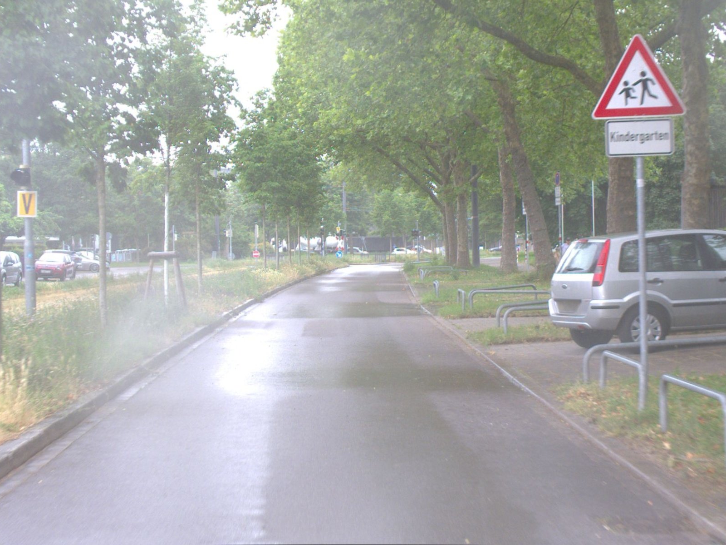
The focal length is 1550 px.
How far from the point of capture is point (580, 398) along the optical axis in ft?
48.4

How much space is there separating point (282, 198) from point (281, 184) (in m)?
1.58

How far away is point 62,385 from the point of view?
14445 millimetres

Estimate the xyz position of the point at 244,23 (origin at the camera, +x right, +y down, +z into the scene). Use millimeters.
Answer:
(-2351, -4927, 30915)

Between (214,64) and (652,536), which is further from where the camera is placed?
(214,64)

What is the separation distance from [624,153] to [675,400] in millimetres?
2872

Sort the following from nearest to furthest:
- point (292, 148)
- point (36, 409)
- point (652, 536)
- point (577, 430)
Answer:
point (652, 536) → point (36, 409) → point (577, 430) → point (292, 148)

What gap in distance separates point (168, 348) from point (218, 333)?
6.19m

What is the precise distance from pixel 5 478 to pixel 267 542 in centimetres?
247

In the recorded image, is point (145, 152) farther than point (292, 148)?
No

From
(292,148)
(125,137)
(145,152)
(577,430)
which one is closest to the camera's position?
(577,430)

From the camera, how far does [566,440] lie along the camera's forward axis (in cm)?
1250

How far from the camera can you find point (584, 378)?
17207mm

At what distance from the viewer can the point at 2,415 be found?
39.1 feet

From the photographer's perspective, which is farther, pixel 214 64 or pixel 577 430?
pixel 214 64

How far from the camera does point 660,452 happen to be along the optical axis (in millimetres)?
11378

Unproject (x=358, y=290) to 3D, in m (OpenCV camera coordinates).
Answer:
(-0.04, 0.16, 14.30)

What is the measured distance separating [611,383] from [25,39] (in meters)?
6.54

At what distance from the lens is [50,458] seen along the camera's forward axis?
36.4 ft

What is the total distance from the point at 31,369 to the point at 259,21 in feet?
57.3

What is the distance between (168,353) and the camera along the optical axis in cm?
1961

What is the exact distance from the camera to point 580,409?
14181 millimetres

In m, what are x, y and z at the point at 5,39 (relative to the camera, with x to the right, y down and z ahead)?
(-3.47, -2.25, 15.02)
